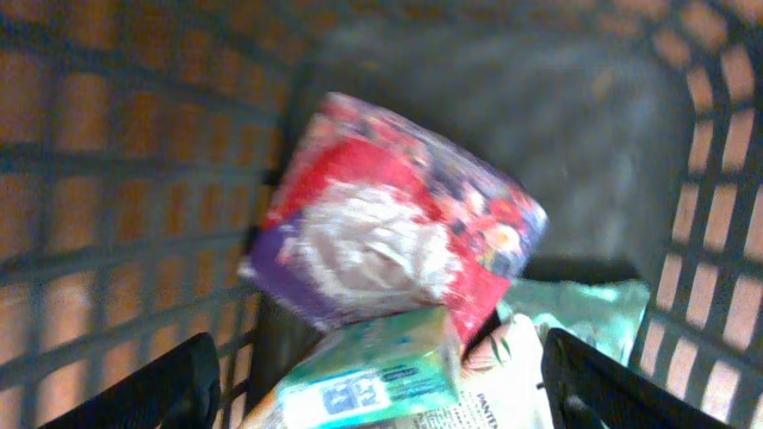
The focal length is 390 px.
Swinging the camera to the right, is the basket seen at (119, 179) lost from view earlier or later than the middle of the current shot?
Earlier.
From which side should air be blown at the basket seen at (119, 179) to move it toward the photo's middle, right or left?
Left.
